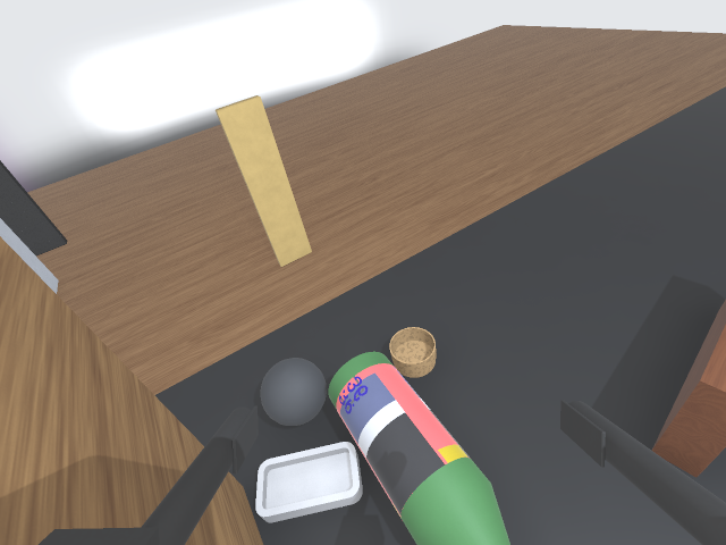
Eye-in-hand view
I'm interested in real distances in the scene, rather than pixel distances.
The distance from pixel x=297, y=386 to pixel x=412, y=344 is 5 inches.
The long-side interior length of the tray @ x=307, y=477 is 3 inches.
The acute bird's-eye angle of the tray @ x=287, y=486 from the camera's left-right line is 8°.
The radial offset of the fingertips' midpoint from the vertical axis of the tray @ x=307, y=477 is 4 inches.
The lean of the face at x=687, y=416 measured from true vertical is 0°.
